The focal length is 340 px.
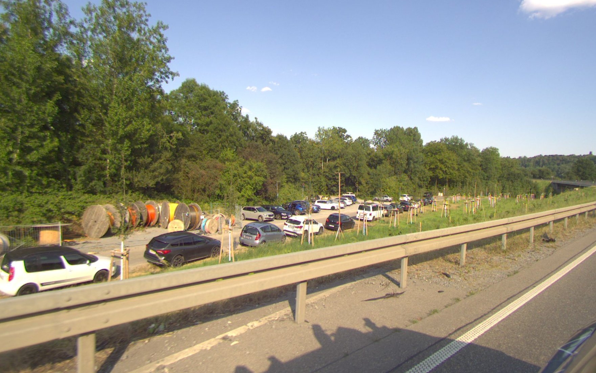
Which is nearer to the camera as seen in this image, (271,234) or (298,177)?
(271,234)

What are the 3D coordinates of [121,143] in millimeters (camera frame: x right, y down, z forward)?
(-15095, -3533, 28743)

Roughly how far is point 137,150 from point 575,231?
106 feet

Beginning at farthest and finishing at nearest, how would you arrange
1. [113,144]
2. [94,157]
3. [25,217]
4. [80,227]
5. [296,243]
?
[94,157] > [113,144] > [80,227] > [25,217] > [296,243]

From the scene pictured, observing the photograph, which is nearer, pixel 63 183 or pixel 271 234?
pixel 271 234

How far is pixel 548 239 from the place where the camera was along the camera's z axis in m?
9.12

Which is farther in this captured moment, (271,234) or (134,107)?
(134,107)

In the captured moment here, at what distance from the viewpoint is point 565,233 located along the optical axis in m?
9.83

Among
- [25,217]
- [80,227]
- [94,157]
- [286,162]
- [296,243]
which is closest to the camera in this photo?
[296,243]

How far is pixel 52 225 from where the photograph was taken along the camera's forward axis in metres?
22.3

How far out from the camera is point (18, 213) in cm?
2209

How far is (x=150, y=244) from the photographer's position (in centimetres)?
1726

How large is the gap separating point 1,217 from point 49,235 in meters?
2.70

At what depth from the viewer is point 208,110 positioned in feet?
160

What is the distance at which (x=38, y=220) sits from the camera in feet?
75.8

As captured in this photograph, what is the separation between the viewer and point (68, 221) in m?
25.8

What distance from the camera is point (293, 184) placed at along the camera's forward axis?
67481 millimetres

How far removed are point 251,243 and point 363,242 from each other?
7.34 metres

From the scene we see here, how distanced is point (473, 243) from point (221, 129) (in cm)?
4326

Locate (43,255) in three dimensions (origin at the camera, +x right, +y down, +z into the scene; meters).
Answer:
(-9.99, 2.62, 13.25)

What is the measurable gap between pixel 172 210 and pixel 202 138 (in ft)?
63.8

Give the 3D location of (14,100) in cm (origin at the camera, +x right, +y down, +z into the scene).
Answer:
(-2022, -589, 2391)

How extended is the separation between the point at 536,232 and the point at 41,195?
29183 millimetres
